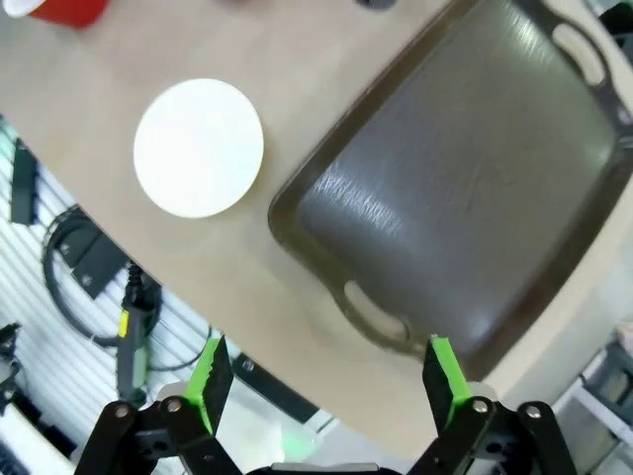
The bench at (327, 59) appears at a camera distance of 311 mm.
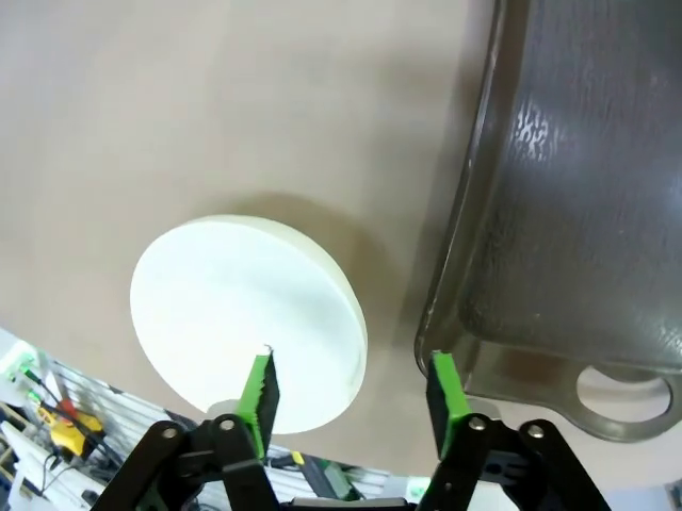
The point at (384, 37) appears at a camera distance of 145 mm.
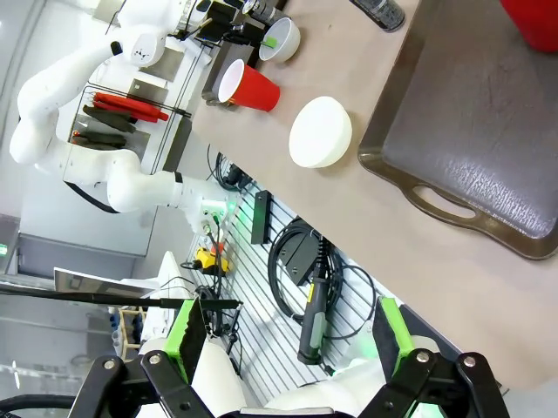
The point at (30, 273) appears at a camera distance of 3371 mm.
